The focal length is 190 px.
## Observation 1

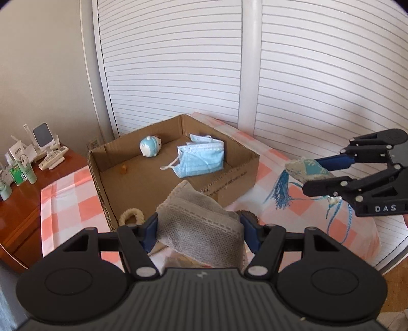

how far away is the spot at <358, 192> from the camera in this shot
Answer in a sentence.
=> The z-distance from the camera to the spot at <358, 192> is 0.125 metres.
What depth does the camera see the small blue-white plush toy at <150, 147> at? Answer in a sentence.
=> The picture puts the small blue-white plush toy at <150, 147> at a depth of 0.402 metres.
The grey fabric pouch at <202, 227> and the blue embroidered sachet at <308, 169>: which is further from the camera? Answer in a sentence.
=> Of the grey fabric pouch at <202, 227> and the blue embroidered sachet at <308, 169>, the more distant from the viewpoint is the blue embroidered sachet.
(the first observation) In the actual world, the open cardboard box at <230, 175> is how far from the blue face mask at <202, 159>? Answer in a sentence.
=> The actual distance between the open cardboard box at <230, 175> and the blue face mask at <202, 159> is close to 0.097 metres.
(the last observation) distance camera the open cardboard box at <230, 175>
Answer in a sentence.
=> From the lens, the open cardboard box at <230, 175> is about 0.278 metres away.
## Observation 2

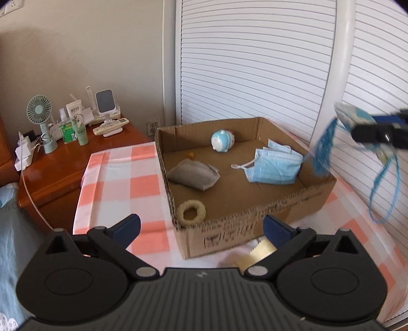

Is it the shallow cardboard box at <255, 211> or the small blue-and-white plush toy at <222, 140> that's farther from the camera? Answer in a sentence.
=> Looking at the shallow cardboard box at <255, 211> and the small blue-and-white plush toy at <222, 140>, the one further back is the small blue-and-white plush toy.
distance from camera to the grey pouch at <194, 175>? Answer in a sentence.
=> The distance between the lens and the grey pouch at <194, 175> is 0.316 metres.
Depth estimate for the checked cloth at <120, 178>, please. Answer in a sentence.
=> From where the picture was taken, the checked cloth at <120, 178> is about 0.355 metres away.
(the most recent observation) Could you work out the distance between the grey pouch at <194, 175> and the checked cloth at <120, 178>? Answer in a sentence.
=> The grey pouch at <194, 175> and the checked cloth at <120, 178> sit about 0.155 metres from each other.
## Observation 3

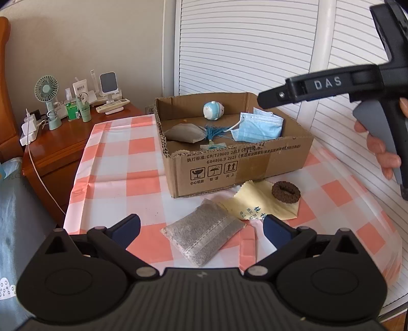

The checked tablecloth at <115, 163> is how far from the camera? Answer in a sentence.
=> The camera sees the checked tablecloth at <115, 163> at a depth of 0.331 metres.
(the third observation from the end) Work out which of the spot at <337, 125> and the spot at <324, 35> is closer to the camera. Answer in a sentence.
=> From the camera's viewpoint, the closer of the spot at <337, 125> and the spot at <324, 35> is the spot at <324, 35>.
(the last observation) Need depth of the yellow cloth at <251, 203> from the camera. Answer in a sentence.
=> From the lens, the yellow cloth at <251, 203> is about 0.262 metres away.
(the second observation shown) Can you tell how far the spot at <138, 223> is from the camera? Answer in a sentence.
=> By my estimate, the spot at <138, 223> is 0.131 metres from the camera.
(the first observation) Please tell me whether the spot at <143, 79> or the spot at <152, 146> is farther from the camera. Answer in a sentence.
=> Comparing how far the spot at <143, 79> and the spot at <152, 146> are from the camera, the farther is the spot at <143, 79>.
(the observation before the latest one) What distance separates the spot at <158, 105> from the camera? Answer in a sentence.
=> The distance from the camera to the spot at <158, 105> comes out to 0.986 metres.
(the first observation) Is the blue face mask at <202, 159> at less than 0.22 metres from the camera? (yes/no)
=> No.
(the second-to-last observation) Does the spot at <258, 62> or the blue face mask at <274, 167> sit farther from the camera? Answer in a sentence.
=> Of the spot at <258, 62> and the blue face mask at <274, 167>, the more distant from the viewpoint is the spot at <258, 62>.
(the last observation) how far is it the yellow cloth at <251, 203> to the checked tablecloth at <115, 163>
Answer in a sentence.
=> The 3D distance between the yellow cloth at <251, 203> and the checked tablecloth at <115, 163> comes to 0.250 metres.
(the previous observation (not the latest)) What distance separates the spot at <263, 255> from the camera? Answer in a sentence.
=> Relative to the camera, the spot at <263, 255> sits at a depth of 0.227 metres.
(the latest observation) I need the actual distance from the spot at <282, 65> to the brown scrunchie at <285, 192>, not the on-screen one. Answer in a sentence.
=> The brown scrunchie at <285, 192> lies at a distance from the spot at <282, 65> of about 0.456 metres.
